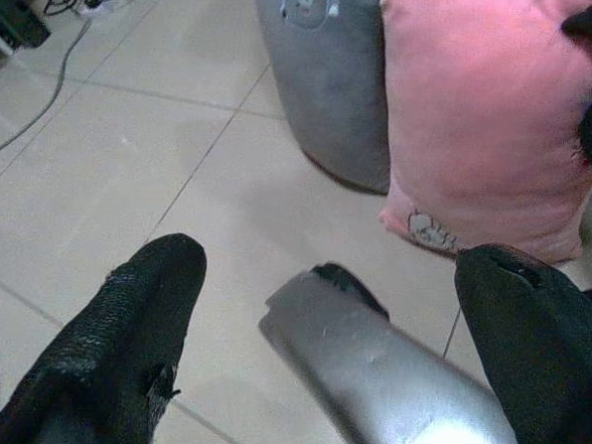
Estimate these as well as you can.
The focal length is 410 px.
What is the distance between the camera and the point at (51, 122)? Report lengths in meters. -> ~1.082m
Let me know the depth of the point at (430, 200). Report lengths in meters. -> ~0.516m
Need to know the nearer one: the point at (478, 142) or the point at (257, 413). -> the point at (478, 142)
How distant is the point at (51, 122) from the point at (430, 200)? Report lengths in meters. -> ~1.030m
